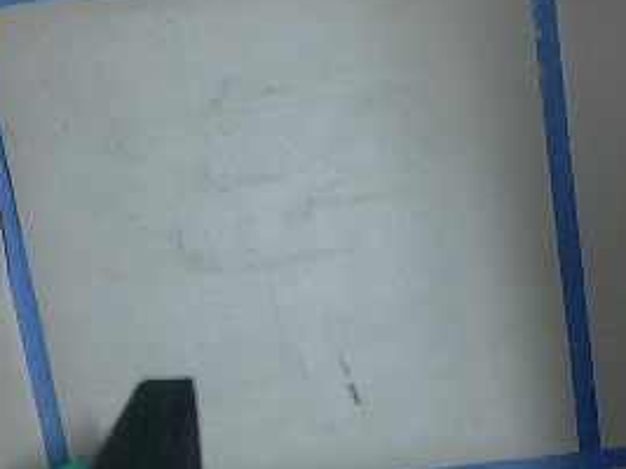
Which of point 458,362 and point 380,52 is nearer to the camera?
point 380,52

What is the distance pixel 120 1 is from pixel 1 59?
0.187 feet

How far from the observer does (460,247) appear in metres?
0.472

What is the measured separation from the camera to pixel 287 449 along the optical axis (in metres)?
0.509

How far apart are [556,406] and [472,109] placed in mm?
140

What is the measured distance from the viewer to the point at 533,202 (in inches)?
18.21

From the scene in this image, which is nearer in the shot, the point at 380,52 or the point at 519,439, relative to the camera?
the point at 380,52

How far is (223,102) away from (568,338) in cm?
18.1

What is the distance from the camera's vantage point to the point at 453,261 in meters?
0.474

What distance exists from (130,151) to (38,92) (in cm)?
4.5

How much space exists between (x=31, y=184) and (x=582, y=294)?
242mm

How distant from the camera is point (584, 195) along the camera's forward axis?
0.459m

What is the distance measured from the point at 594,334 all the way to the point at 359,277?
10.6 cm

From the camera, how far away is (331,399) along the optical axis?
1.640 feet

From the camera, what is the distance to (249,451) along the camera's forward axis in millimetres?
512

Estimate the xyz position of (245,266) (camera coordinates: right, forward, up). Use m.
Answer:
(-0.029, 0.487, -0.013)

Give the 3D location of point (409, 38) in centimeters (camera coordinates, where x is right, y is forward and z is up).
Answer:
(3.9, 44.9, 8.1)

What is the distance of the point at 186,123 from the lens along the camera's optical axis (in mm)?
471

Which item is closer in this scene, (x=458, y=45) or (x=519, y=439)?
(x=458, y=45)

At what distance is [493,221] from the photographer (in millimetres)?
467

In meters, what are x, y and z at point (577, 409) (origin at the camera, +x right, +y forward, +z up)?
(0.118, 0.487, -0.078)
